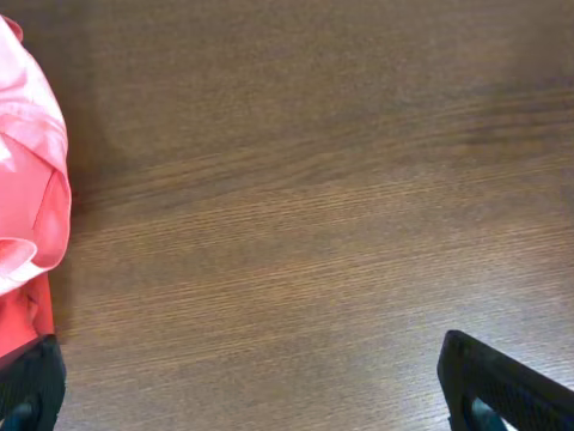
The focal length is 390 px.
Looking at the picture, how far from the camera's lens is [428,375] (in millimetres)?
260

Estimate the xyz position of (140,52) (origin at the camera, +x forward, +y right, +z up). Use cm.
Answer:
(28.3, -11.0, 12.3)

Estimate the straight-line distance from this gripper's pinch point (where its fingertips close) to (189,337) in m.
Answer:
0.166

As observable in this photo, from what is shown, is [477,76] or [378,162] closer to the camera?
[378,162]

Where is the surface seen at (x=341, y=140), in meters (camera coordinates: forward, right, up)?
(0.287, 0.039, 0.054)

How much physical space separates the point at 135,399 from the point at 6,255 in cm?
11.6

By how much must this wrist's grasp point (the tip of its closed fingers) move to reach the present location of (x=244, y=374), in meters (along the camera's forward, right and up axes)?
(0.151, -0.019, -0.067)

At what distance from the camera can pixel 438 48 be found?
1.027ft

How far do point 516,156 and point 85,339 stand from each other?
1.078 feet

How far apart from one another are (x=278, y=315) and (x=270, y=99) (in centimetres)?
15.4

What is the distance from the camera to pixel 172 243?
257 mm

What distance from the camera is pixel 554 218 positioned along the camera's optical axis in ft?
0.962

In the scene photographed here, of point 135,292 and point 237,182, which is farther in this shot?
point 237,182

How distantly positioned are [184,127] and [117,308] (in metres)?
0.132

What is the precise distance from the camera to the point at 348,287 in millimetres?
265

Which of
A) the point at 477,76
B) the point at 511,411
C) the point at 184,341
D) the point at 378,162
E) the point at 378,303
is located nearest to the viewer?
the point at 511,411

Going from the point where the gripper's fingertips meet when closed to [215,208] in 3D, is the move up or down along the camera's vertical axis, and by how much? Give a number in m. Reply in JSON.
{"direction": "up", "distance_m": 0.039}

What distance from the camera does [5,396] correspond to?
6.9 cm

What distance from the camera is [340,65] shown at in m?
0.300

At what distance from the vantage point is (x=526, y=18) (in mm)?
328

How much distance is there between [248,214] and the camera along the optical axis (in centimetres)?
26.7

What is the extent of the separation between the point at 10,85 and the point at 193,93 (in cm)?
11.7

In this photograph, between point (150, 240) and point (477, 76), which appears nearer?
point (150, 240)

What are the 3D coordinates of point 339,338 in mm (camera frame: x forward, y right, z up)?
(257, 34, -80)

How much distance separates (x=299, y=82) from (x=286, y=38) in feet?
0.124

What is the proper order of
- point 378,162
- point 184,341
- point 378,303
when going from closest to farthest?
point 184,341
point 378,303
point 378,162

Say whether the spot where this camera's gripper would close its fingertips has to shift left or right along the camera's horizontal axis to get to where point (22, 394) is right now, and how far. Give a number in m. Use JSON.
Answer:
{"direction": "left", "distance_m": 0.045}
